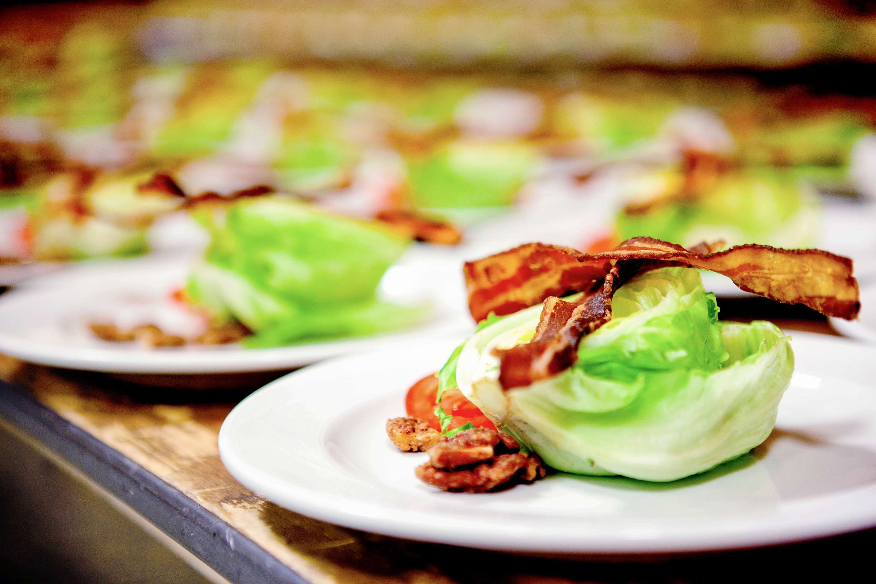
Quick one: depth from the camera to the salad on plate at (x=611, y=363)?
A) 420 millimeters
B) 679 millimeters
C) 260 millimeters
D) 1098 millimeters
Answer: A)
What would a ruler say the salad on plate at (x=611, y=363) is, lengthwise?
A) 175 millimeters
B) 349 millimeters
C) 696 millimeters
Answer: A)
